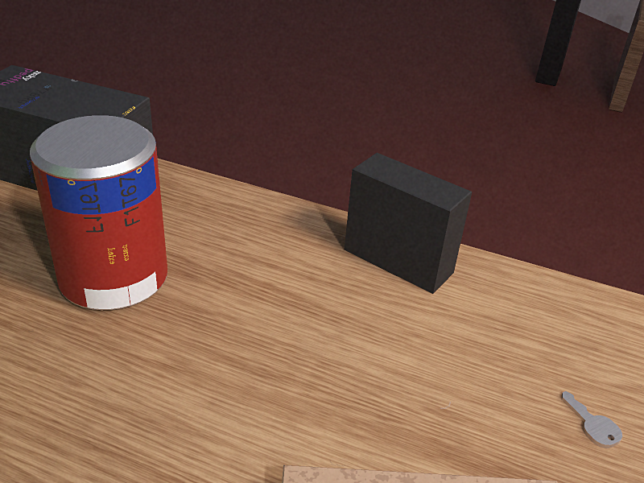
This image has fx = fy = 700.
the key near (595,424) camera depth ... 41.2 cm
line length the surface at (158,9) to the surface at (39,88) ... 229.3 cm
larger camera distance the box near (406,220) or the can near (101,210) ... the box
